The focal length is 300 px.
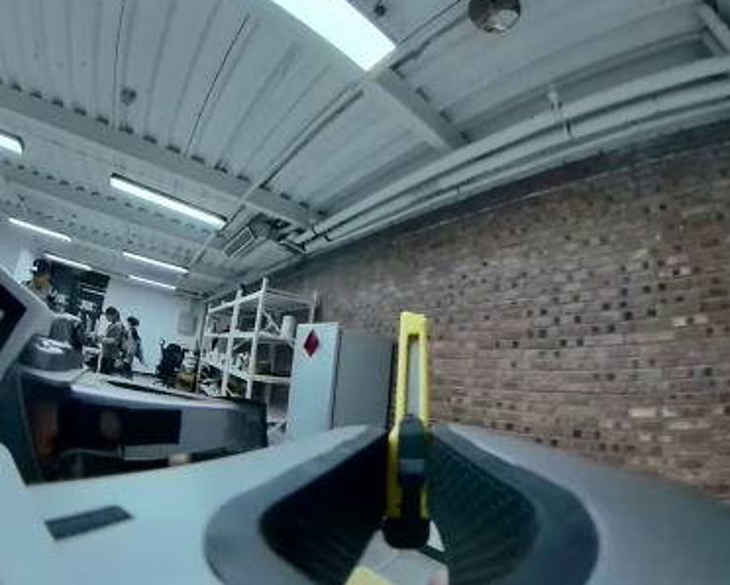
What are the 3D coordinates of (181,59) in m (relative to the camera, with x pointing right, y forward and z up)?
(-1.174, 1.420, 1.378)

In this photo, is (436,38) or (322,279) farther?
(322,279)

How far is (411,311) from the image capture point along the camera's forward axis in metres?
2.159

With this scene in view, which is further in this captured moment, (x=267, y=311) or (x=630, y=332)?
(x=267, y=311)

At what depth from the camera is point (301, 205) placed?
3.049m

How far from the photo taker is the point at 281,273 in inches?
165.43

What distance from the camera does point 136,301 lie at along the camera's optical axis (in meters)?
5.003

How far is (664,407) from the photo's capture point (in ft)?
2.807

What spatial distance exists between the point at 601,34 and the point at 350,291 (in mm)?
2632

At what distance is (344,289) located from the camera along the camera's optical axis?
9.498ft

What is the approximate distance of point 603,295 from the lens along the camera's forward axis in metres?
1.175

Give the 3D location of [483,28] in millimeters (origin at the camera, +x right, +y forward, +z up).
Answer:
(394, 791, 959)

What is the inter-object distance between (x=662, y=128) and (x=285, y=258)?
158.38 inches

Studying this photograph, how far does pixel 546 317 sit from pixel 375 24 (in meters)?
1.587

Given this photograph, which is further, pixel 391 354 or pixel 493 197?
pixel 391 354

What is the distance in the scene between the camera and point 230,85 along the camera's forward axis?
5.330ft

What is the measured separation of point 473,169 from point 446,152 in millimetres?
270

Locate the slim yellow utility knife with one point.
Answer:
(405, 393)
